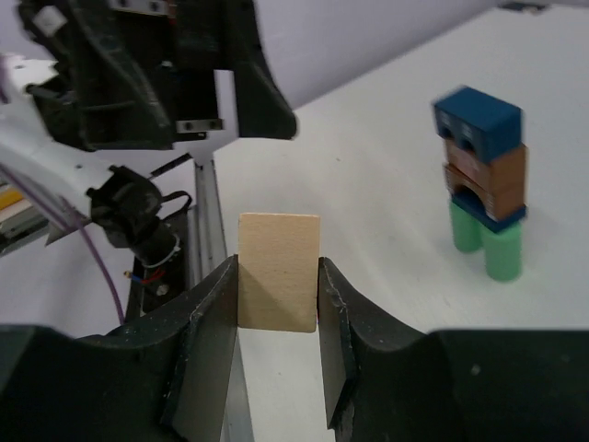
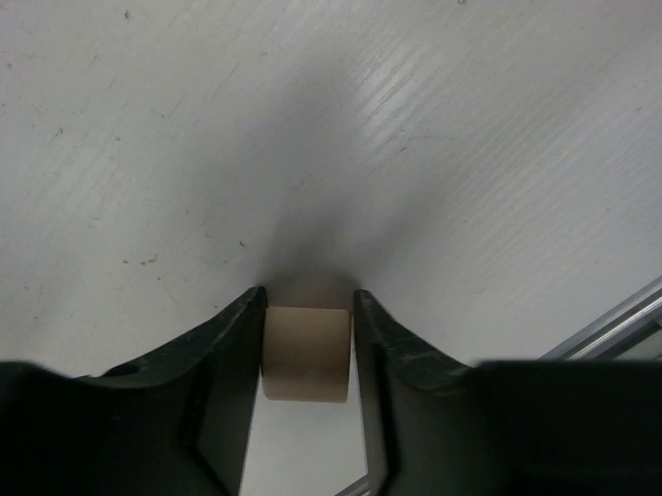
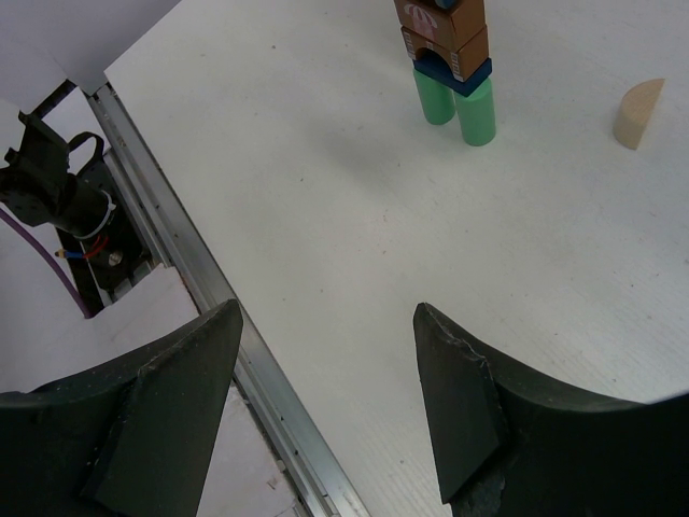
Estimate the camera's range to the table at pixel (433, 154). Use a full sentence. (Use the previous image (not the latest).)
The camera's distance to the table at pixel (433, 154) comes out to 12.7 centimeters.
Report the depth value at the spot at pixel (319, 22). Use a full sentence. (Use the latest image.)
From where the picture was taken, the spot at pixel (319, 22) is about 52.1 centimeters away.
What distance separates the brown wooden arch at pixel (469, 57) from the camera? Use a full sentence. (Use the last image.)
The brown wooden arch at pixel (469, 57) has a depth from the camera of 30.1 centimeters.
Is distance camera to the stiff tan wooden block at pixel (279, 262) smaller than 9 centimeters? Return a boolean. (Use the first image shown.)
False
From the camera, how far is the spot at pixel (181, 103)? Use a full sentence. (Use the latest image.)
As far as I can tell, the spot at pixel (181, 103) is 56.3 centimeters from the camera.
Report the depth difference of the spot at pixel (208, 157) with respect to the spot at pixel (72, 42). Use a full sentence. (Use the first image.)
The distance from the camera to the spot at pixel (208, 157) exceeds that to the spot at pixel (72, 42) by 60.9 centimeters.
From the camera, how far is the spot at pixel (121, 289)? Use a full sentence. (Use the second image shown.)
The photo places the spot at pixel (121, 289) at a depth of 14.5 centimeters.
